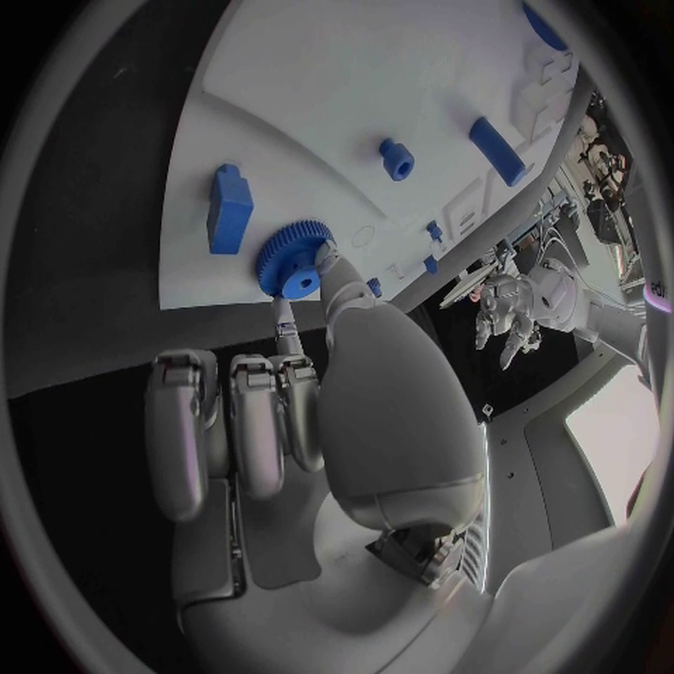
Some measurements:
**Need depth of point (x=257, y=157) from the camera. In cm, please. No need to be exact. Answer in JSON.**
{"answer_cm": 7}

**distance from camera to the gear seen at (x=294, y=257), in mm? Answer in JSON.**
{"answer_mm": 114}

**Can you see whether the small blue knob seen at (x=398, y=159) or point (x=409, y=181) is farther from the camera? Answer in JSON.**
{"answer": "point (x=409, y=181)"}

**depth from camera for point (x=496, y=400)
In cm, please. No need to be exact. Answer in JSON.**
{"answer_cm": 203}

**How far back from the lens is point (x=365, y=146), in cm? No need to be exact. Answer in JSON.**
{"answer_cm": 7}

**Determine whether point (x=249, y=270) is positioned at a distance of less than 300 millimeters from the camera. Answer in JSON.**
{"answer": true}

